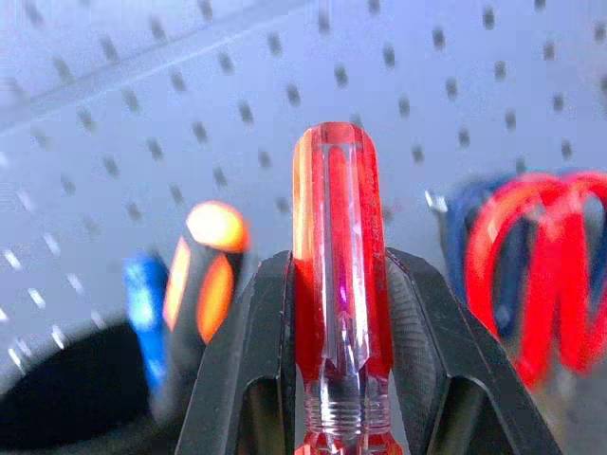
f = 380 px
Operator: Out of pixel (26, 67) and the red-handled screwdriver @ (337, 275), which is closer in?
Robot: red-handled screwdriver @ (337, 275)
Operator: In terms of depth, which comes first from the camera: pixel (359, 201) or pixel (410, 118)?
Robot: pixel (359, 201)
Operator: i need the depth for pixel (24, 239)
(Unit: inches)
Robot: 8.6
Operator: For the log: distance between the red-handled screwdriver @ (337, 275) and pixel (26, 67) (inches)?
Robot: 8.3
Operator: what is distance of pixel (179, 109) to the camera
(Unit: inches)
Robot: 7.7
Operator: Work out how far pixel (590, 162) is from pixel (89, 34). (Unit: inches)
Robot: 11.0
Operator: What's the length of the vector from pixel (359, 201) to pixel (179, 109) (inches)?
Robot: 5.6
Operator: distance camera pixel (590, 162)
(Unit: inches)
Robot: 8.0
